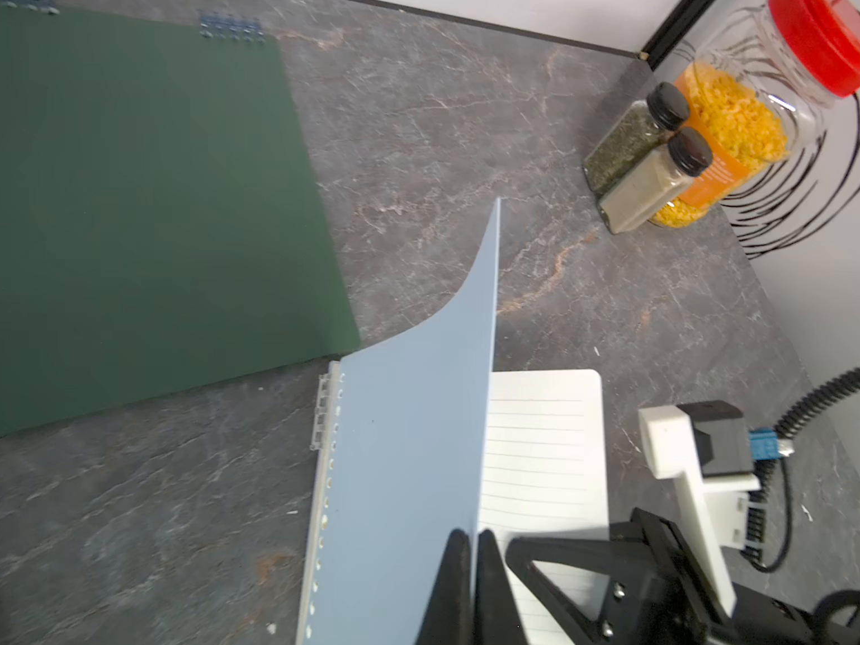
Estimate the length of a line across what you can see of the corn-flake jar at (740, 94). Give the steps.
True size: about 13.2 cm
Opposite edges: (706, 44), (784, 157)
Size in pixels = sqrt((784 - 706)^2 + (157 - 44)^2) = 137 px
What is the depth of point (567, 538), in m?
0.220
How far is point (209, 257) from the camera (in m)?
0.245
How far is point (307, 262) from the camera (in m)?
0.270
